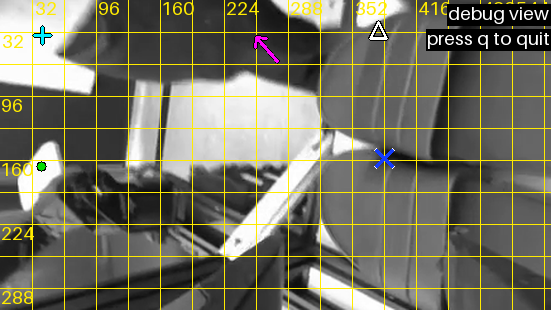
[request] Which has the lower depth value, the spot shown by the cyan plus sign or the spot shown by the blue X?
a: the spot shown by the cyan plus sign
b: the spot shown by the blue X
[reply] b
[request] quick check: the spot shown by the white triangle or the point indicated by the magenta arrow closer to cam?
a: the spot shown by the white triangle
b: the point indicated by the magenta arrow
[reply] a
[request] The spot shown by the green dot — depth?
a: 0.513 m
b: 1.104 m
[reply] b
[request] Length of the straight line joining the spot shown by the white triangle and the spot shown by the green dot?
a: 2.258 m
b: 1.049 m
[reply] b
